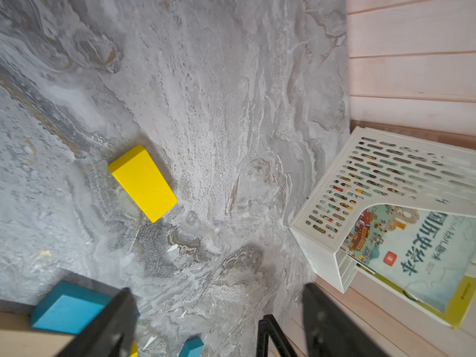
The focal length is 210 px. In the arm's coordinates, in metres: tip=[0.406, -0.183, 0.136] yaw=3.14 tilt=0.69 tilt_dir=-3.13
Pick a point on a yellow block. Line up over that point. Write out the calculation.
Yellow block: pixel (135, 171)
Where the gripper would land: (134, 194)
Offset right in the picture ~ 0.004 m
Offset up in the picture ~ 0.018 m
Picture right, in the arm's axes = (cos(yaw), sin(yaw)) = (cos(3.14), sin(3.14)) = (-1.000, 0.002)
Picture up, in the arm's axes = (-sin(yaw), cos(yaw)) = (-0.002, -1.000)
Move = offset right * picture right + offset up * picture up = 0.004 * (-1.000, 0.002) + 0.018 * (-0.002, -1.000) = (-0.004, -0.018) m
Target = tip + move = (0.406, -0.183) + (-0.004, -0.018) = (0.402, -0.201) m
Distance to move = sqrt((-0.004)**2 + (-0.018)**2) = 0.018 m
Lined up before moving (within 0.02 m)? 0.018 < 0.02, so yes
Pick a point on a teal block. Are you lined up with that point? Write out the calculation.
Teal block: pixel (71, 305)
Where the gripper would land: (134, 194)
Offset right in the picture ~ -0.064 m
Offset up in the picture ~ -0.075 m
Picture right, in the arm's axes = (cos(yaw), sin(yaw)) = (cos(3.14), sin(3.14)) = (-1.000, 0.002)
Picture up, in the arm's axes = (-sin(yaw), cos(yaw)) = (-0.002, -1.000)
Move = offset right * picture right + offset up * picture up = -0.064 * (-1.000, 0.002) + (-0.075) * (-0.002, -1.000) = (0.064, 0.075) m
Target = tip + move = (0.406, -0.183) + (0.064, 0.075) = (0.470, -0.108) m
Distance to move = sqrt(0.064**2 + 0.075**2) = 0.099 m
Lined up (within 0.02 m)? 0.099 >= 0.02, so no
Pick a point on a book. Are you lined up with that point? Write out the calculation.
Book: pixel (419, 247)
Where the gripper would land: (134, 194)
Offset right in the picture ~ 0.383 m
Offset up in the picture ~ -0.168 m
Picture right, in the arm's axes = (cos(yaw), sin(yaw)) = (cos(3.14), sin(3.14)) = (-1.000, 0.002)
Picture up, in the arm's axes = (-sin(yaw), cos(yaw)) = (-0.002, -1.000)
Move = offset right * picture right + offset up * picture up = 0.383 * (-1.000, 0.002) + (-0.168) * (-0.002, -1.000) = (-0.383, 0.169) m
Target = tip + move = (0.406, -0.183) + (-0.383, 0.169) = (0.023, -0.014) m
Distance to move = sqrt((-0.383)**2 + 0.169**2) = 0.419 m
Lined up (within 0.02 m)? 0.419 >= 0.02, so no
